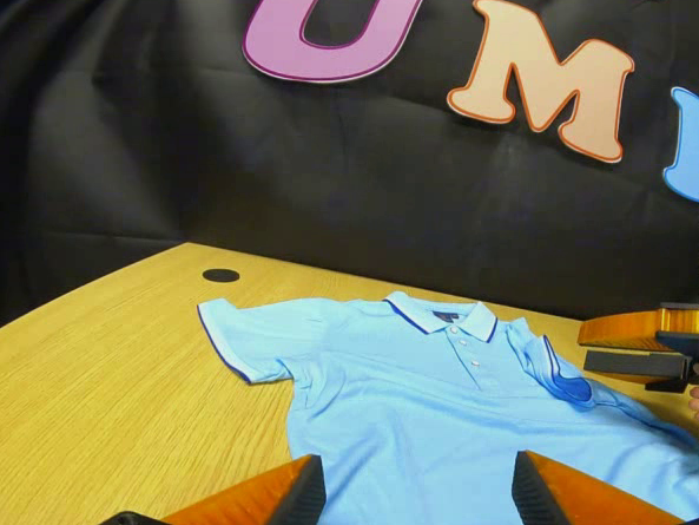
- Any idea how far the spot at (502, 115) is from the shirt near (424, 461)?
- 56 centimetres
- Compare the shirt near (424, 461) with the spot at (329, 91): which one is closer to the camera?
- The shirt near (424, 461)
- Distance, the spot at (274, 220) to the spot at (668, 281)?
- 76 centimetres
